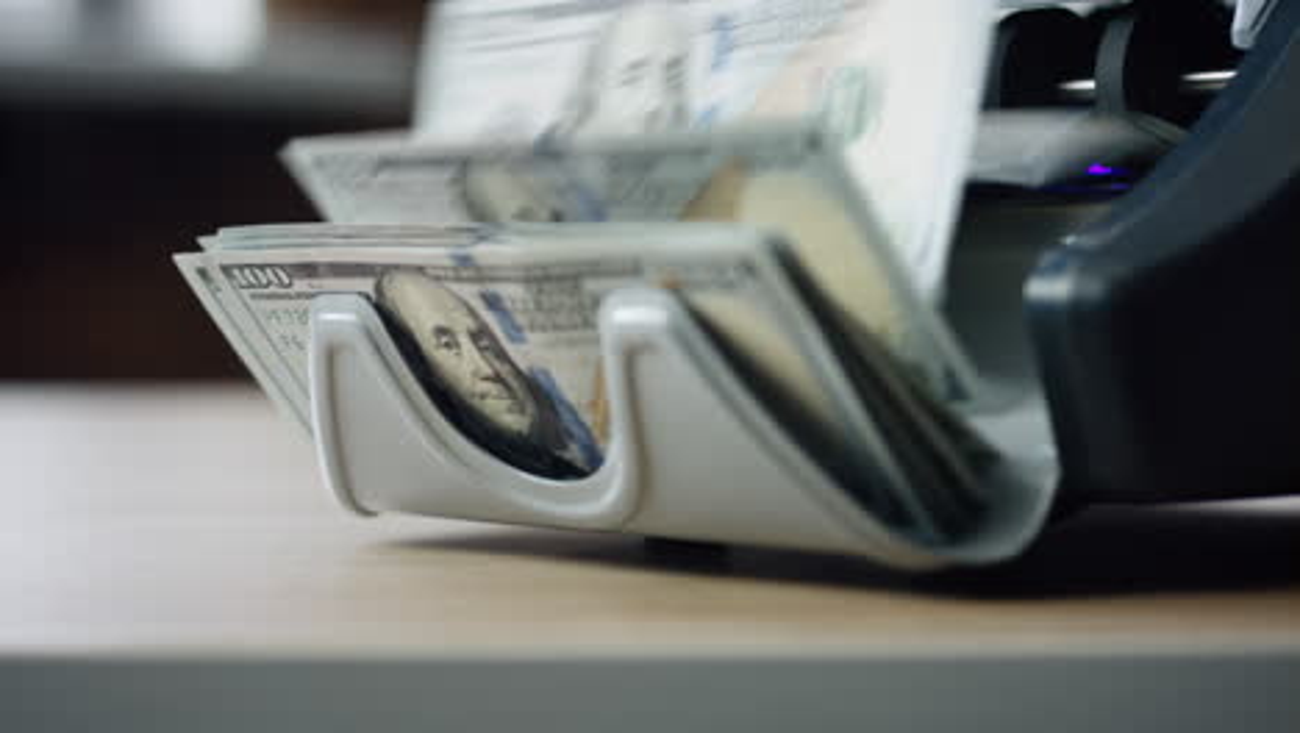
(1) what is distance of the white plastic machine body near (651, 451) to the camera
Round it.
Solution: I'd say 55 centimeters.
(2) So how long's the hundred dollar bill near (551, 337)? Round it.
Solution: It measures roughly 14 centimeters.
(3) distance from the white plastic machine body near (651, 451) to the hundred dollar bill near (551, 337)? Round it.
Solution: It comes to 3 centimeters.
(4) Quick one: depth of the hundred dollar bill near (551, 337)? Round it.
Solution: About 56 centimeters.
